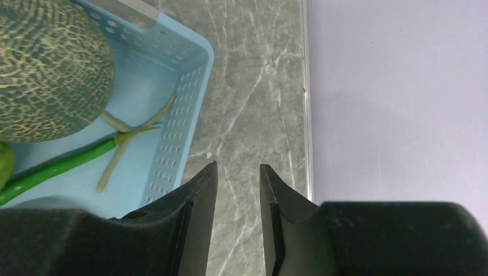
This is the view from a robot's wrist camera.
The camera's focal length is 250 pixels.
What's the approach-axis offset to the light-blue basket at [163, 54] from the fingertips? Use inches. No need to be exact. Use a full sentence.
Ignoring sideways offset, the light-blue basket at [163, 54] is ahead of the fingertips along the tool axis by 7 inches.
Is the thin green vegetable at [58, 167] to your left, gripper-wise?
yes
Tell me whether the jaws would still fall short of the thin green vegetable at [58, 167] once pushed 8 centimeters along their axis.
no
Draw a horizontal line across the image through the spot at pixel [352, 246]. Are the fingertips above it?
Yes.
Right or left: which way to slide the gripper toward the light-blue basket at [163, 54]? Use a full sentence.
Relative to the gripper, the light-blue basket at [163, 54] is on the left.
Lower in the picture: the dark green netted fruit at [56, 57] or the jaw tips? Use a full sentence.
The jaw tips are lower in the picture.
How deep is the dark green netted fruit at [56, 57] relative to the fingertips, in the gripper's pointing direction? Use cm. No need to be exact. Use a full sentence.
Moving straight along its axis, the tool tip reaches the level of the dark green netted fruit at [56, 57] after 6 centimeters.
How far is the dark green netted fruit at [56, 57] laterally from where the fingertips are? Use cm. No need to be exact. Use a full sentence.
Measured left/right from the fingertips, the dark green netted fruit at [56, 57] sits 12 centimeters to the left.
